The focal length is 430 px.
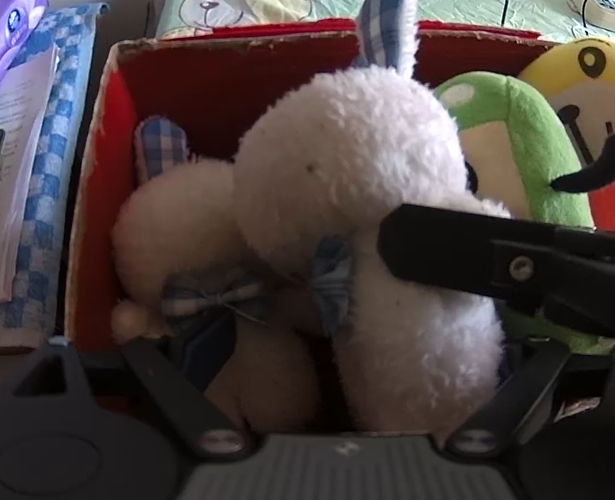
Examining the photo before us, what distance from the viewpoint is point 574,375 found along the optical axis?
7.8cm

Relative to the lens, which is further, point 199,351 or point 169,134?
point 169,134

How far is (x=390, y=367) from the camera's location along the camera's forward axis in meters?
0.10

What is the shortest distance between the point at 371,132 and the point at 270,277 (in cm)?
8.8

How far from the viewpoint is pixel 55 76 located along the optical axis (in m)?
0.36

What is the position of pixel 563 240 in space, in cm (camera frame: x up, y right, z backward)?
(0.1, 4.7, -7.0)

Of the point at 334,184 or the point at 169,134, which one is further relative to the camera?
the point at 169,134

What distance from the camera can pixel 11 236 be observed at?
0.905ft

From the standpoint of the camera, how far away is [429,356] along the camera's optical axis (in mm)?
94

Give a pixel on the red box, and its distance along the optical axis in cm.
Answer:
(104, 148), 15.8 cm

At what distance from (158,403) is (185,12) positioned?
1.419ft

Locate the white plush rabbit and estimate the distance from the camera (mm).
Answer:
(354,171), 94 mm

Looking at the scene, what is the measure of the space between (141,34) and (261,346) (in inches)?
22.94

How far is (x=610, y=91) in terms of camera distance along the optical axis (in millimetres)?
158

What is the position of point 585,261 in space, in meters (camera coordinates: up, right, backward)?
(-0.003, 0.047, -0.062)

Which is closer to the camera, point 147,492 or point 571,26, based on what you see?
point 147,492

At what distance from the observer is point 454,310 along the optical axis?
94 millimetres

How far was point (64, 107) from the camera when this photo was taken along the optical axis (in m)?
0.34

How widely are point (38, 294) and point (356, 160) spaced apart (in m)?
0.27
